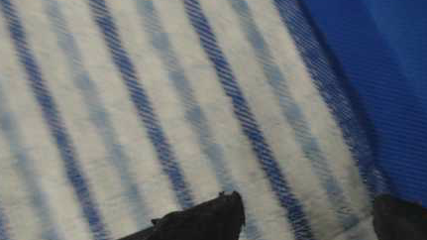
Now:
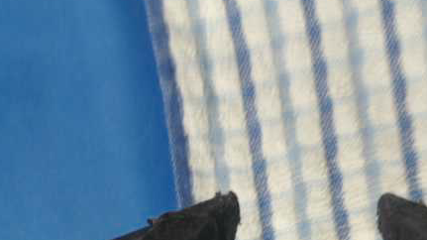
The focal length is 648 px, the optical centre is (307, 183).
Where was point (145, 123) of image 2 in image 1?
out of view
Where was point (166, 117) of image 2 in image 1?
out of view
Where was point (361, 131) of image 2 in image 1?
out of view
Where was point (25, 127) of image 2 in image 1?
out of view
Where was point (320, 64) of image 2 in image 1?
out of view
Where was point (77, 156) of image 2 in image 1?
out of view
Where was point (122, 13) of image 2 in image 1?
out of view
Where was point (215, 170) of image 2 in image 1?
out of view
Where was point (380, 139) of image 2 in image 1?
out of view
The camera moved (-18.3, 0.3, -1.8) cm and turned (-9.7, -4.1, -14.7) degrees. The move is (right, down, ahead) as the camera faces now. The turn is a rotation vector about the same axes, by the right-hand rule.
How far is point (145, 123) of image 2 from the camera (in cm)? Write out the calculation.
In image 1: out of view, so can't triangulate
Depth by eye ≈ 22.7 cm
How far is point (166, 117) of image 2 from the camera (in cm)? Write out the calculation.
In image 1: out of view, so can't triangulate
Depth by eye ≈ 22.7 cm
